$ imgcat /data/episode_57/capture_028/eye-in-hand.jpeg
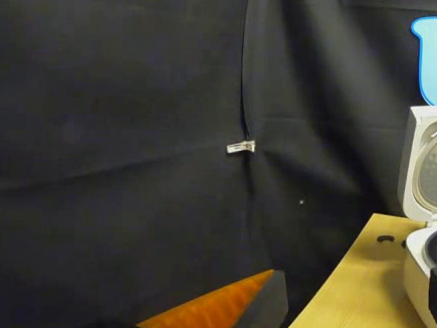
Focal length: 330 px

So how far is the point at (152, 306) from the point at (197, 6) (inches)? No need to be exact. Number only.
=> 34
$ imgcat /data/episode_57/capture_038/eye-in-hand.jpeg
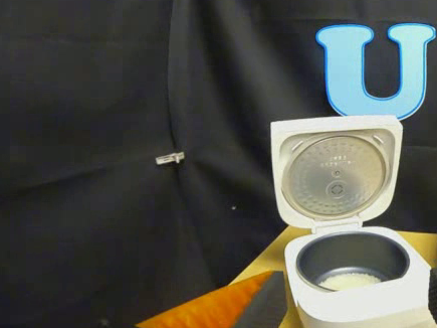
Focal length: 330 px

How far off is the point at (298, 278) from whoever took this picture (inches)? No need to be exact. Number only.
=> 20
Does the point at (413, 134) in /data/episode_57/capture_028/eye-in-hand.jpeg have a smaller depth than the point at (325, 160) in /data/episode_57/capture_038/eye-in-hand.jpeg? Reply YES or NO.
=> YES.
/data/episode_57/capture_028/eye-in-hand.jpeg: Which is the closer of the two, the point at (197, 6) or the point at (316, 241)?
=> point at (197, 6)
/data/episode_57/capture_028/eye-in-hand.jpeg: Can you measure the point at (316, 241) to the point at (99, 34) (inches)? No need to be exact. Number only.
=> 38
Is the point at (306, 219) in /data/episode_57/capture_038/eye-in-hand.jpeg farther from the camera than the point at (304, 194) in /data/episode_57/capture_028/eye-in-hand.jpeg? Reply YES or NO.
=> NO.
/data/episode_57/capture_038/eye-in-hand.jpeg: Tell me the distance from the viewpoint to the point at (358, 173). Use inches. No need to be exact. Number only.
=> 22
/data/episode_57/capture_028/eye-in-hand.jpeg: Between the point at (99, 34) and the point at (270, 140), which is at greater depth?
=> point at (270, 140)
